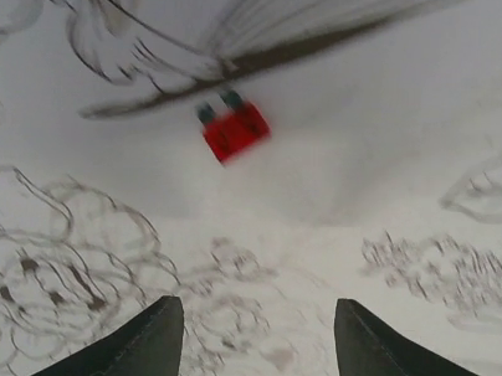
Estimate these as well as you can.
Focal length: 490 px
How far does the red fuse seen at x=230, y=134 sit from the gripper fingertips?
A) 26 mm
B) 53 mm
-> B
